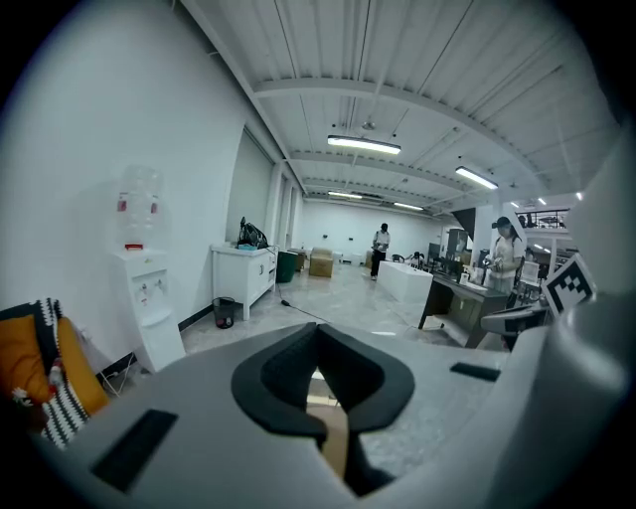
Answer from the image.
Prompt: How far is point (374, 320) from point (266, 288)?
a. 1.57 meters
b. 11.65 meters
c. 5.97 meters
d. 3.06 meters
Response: a

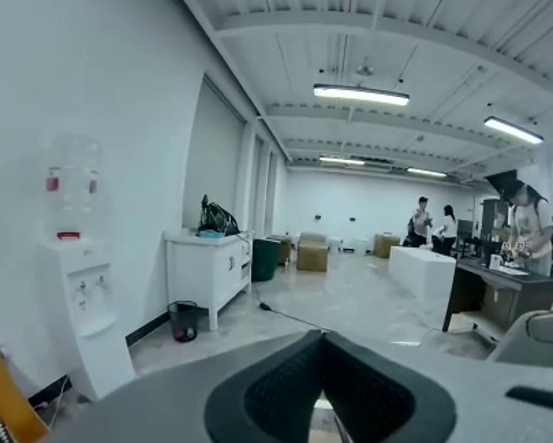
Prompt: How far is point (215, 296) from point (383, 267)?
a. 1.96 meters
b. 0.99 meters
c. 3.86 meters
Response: c

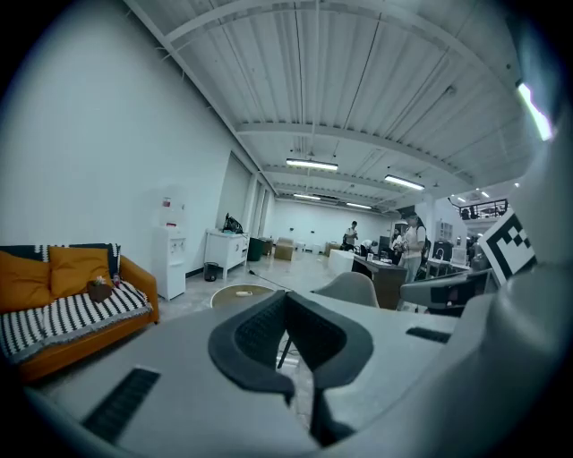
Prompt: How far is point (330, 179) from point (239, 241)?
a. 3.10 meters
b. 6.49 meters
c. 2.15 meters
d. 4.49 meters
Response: a

